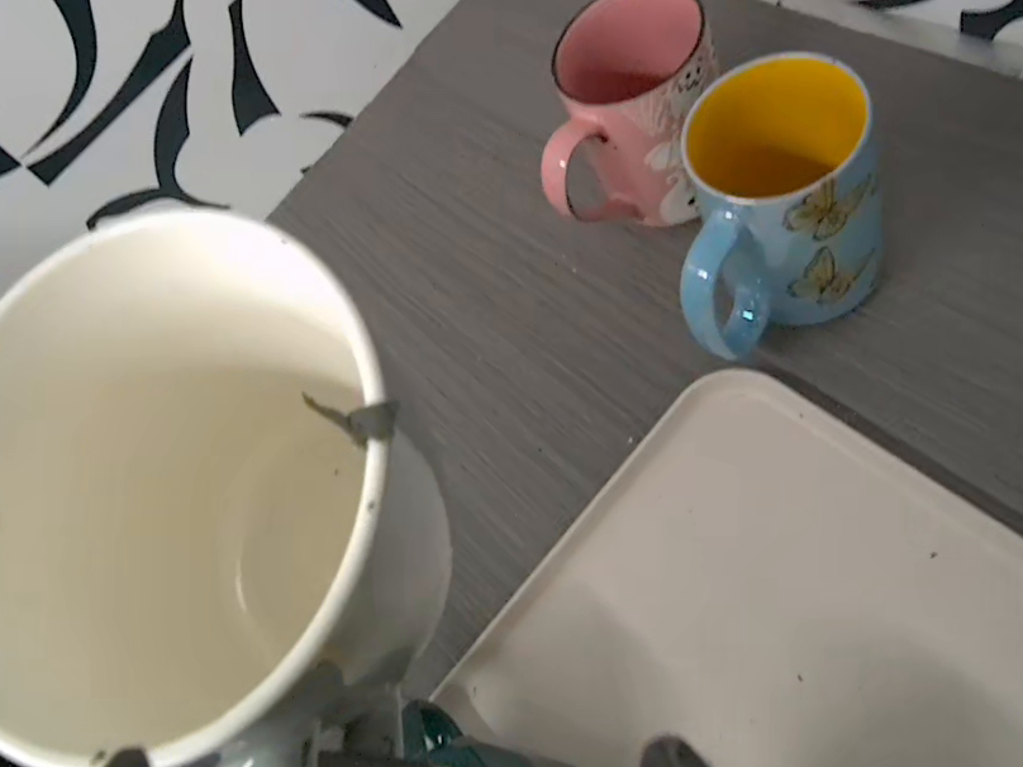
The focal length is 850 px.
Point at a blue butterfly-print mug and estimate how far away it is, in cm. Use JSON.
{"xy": [778, 138], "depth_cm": 44.4}
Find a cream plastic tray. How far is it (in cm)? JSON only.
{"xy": [778, 603], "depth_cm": 40.8}
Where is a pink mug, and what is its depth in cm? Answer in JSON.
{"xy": [634, 53], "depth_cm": 51.2}
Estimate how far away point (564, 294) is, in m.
0.56
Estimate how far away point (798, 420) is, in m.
0.44
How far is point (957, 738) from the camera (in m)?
0.35
